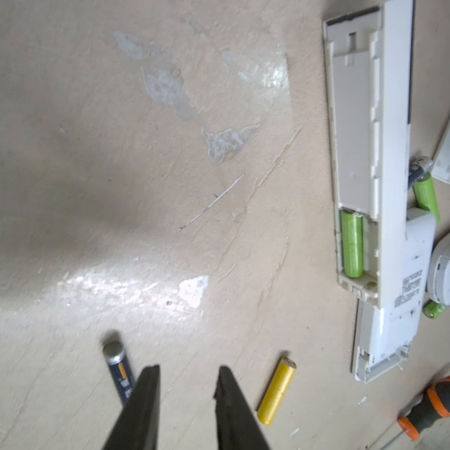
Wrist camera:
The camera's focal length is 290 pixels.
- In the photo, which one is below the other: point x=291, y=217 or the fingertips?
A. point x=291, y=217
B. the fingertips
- B. the fingertips
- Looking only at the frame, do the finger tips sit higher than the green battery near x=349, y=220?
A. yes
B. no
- B. no
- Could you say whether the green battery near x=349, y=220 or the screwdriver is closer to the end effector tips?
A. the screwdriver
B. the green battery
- B. the green battery
